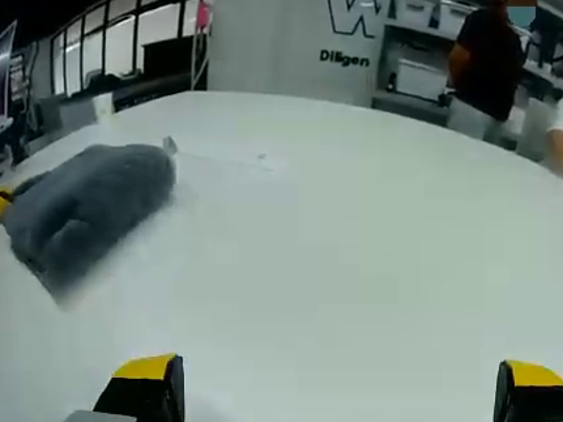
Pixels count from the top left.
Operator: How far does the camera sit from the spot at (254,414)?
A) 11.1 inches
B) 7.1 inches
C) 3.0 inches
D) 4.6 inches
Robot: D
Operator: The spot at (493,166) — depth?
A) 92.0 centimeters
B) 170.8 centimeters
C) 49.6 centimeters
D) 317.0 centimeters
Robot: C
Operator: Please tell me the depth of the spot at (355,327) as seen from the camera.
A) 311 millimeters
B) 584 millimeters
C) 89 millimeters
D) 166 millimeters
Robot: D
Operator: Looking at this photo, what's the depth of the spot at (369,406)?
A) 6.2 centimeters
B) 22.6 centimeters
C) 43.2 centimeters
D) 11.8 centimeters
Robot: D
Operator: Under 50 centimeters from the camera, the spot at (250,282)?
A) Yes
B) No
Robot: A
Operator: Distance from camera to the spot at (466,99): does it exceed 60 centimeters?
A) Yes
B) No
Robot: A
